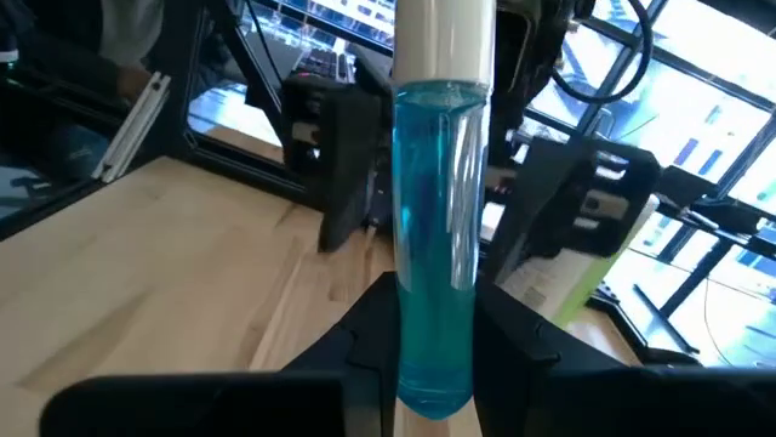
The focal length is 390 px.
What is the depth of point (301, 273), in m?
0.433
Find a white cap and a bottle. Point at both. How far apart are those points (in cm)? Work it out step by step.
White cap: pixel (445, 28), depth: about 7.9 cm
Bottle: pixel (443, 71), depth: about 8.0 cm
Gap across the image: about 0.8 cm
Depth gap = 8.0 - 7.9 = 0.1 cm
Straight-line distance = sqrt(gap across the image^2 + depth gap^2) = sqrt(0.8^2 + 0.1^2) = 0.8 cm
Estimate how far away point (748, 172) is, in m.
3.694
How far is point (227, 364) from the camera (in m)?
0.303
